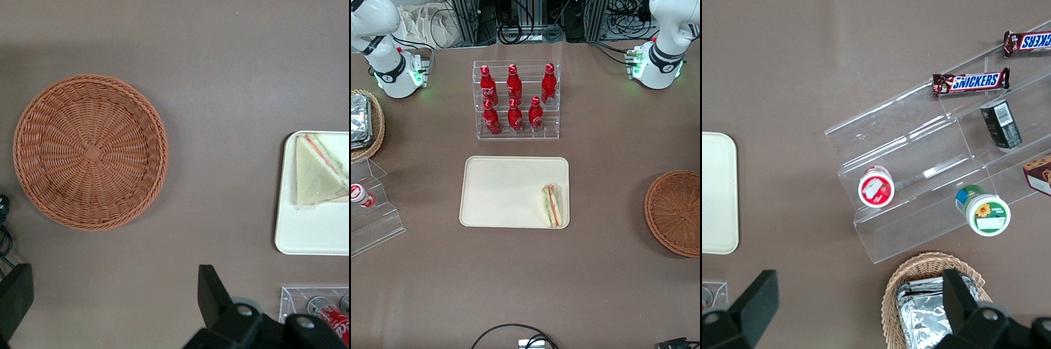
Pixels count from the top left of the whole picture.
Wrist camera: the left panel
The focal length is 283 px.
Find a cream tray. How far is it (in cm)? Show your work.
Position in the image: (326, 235)
Opposite edges: (321, 254), (323, 131)
Apparent size = √((323 − 321)² + (254 − 131)²) = 123 px
Physical size ≈ 26.6 cm
Distance = focal length × physical size ÷ apparent size = 283 × 26.6 ÷ 123 = 61.2 cm
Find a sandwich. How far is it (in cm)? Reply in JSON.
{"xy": [323, 171], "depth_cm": 57.7}
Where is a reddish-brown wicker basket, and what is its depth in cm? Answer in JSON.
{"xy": [91, 150], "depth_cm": 56.9}
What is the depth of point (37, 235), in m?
0.611
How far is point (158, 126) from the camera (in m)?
0.518
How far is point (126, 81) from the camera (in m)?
0.560
